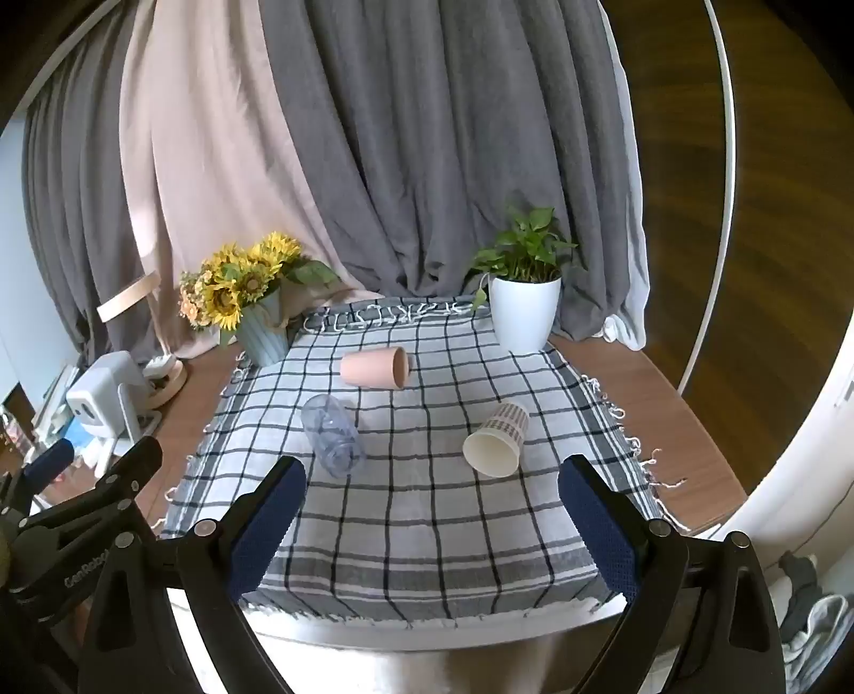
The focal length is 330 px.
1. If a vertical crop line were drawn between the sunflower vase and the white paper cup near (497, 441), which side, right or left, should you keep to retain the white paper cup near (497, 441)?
Right
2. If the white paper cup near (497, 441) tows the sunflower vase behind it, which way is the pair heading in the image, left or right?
Right
